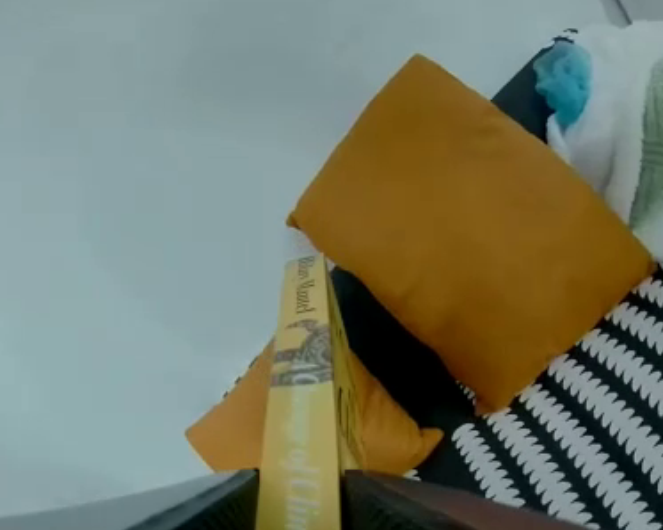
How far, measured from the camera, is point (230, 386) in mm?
633

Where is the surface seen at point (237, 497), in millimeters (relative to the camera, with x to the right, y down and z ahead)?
(-32, 78, 66)

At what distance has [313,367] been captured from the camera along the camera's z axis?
116 mm

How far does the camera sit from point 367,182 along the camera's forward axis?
0.432m

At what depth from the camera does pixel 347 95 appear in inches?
19.08

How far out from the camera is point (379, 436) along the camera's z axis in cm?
37.3

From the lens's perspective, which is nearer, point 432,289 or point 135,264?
point 432,289

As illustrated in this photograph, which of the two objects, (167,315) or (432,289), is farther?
(167,315)

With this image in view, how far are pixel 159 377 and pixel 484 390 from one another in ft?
2.499

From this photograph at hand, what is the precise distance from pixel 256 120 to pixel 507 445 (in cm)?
68.2

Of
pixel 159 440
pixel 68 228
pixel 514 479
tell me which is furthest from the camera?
pixel 159 440

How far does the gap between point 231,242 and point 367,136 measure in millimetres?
325

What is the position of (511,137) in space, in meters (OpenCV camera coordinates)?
(0.249, -0.187, 0.342)

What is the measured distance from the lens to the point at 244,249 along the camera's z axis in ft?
1.801

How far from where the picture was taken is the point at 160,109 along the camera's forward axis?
44.4 cm

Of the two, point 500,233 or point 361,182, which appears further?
point 361,182

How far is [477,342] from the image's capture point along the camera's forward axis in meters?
0.357

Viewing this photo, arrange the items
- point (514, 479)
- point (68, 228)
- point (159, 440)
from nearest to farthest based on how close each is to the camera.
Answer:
point (514, 479) < point (68, 228) < point (159, 440)

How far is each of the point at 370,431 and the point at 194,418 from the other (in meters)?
0.579

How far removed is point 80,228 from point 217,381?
50.5cm

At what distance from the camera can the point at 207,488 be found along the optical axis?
2.46 inches

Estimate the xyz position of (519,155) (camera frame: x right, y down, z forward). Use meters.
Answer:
(0.257, -0.160, 0.335)

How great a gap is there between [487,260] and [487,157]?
0.144m
